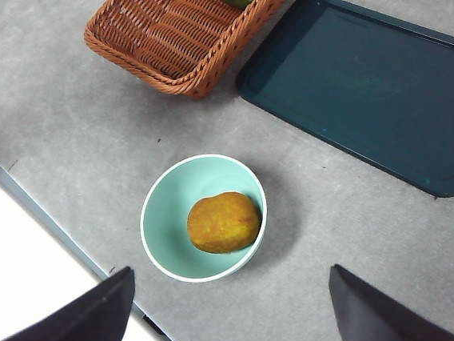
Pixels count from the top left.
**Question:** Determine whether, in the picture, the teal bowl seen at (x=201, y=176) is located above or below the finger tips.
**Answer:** Above

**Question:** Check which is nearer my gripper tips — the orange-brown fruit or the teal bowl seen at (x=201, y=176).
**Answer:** The orange-brown fruit

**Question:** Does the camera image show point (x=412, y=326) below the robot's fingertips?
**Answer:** Yes

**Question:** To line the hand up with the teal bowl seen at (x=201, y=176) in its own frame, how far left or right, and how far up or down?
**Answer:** 3.1 cm left, 4.8 cm down

